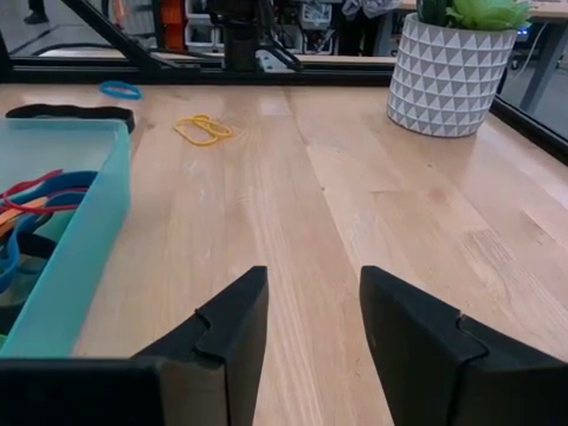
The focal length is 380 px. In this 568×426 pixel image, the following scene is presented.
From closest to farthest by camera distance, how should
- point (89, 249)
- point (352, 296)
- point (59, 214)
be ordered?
point (89, 249)
point (352, 296)
point (59, 214)

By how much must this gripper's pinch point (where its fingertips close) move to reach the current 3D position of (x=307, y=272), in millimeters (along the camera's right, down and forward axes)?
(9, 25, 175)

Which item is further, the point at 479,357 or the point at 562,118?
the point at 562,118

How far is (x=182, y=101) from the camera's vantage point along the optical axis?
0.54 m

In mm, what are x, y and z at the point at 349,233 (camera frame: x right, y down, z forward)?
(55, 17, 324)

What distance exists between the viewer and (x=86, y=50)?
65.9 centimetres

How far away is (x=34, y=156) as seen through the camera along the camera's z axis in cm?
33.3

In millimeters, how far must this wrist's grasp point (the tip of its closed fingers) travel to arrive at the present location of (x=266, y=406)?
127

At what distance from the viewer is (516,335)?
0.25 m

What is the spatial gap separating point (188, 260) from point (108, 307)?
64mm

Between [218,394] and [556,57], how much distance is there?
10.397 ft

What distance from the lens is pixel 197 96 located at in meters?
0.56

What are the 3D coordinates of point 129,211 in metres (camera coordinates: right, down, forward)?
(-0.134, -0.001, 0.329)

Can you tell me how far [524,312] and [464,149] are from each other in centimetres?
25.5

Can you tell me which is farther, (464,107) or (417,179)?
(464,107)

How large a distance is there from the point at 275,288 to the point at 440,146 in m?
0.31

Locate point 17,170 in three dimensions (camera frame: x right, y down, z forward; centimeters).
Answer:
(-24.0, -3.8, 33.8)

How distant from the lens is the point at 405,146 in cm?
46.4

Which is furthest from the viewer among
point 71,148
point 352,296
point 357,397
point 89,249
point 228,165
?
point 228,165

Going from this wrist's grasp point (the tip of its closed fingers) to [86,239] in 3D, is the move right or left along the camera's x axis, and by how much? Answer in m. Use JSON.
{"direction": "left", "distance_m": 0.131}

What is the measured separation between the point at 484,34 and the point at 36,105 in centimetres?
52.9

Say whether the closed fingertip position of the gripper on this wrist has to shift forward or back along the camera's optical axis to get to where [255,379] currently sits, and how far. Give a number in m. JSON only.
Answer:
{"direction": "back", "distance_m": 0.025}

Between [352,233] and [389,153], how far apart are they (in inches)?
6.47

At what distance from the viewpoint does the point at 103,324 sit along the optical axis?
23.6cm

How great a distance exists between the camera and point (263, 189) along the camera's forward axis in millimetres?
369

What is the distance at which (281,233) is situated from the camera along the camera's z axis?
31.8 centimetres

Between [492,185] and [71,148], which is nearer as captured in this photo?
[71,148]
